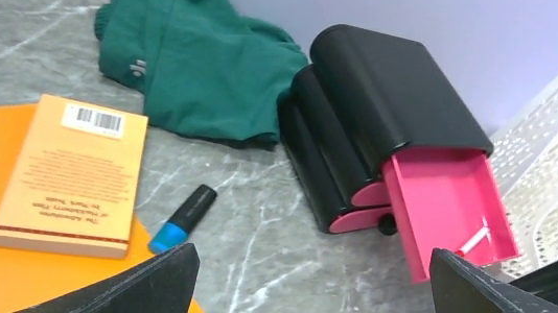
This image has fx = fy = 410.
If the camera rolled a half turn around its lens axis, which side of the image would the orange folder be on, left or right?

Right

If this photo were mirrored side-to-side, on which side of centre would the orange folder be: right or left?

Right

